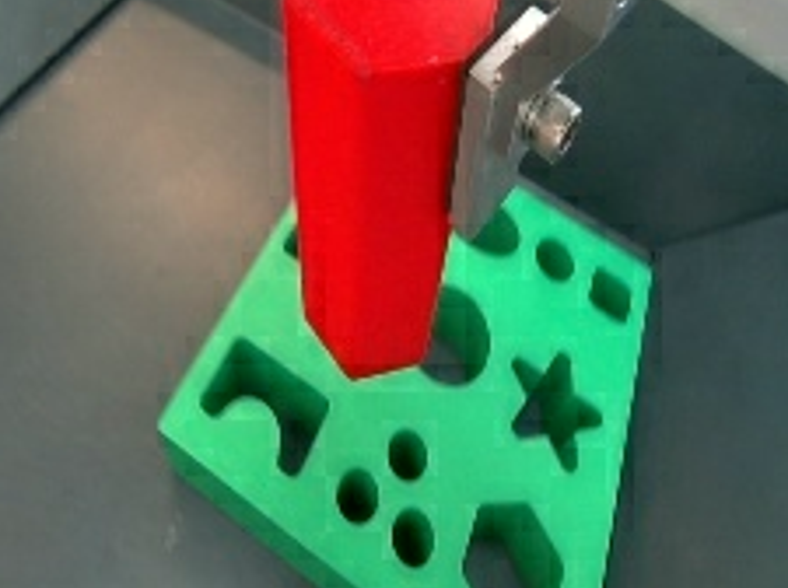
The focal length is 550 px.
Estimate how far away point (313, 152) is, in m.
0.14
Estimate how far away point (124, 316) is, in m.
0.36
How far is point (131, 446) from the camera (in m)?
0.33
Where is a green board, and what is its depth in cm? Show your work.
Location: (460, 505)
Opposite edges: (182, 384), (621, 453)
Apparent span = sqrt((621 - 182)**2 + (453 - 384)**2) = 444 px
Real span ~ 24.8 cm
Distance from the camera = focal length * real span / apparent span = 550 * 24.8 / 444 = 30.7 cm
